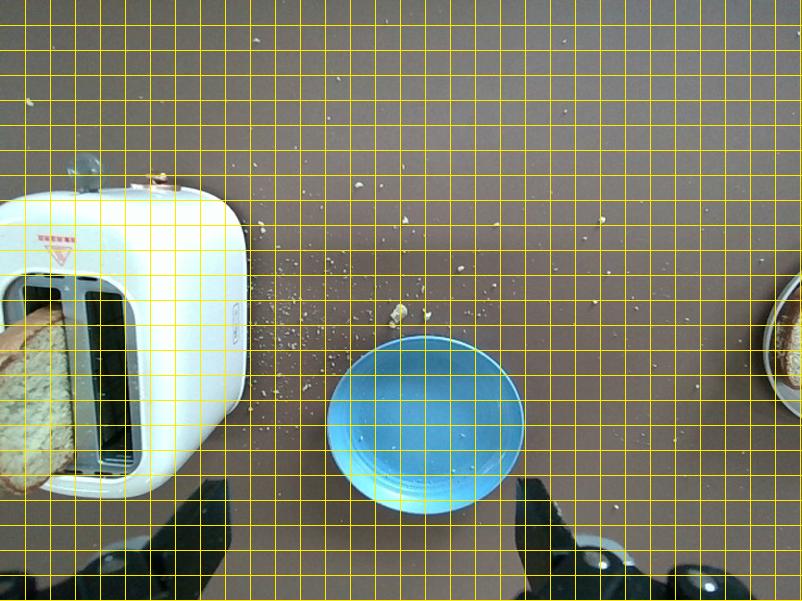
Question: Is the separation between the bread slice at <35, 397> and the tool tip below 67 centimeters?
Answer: yes

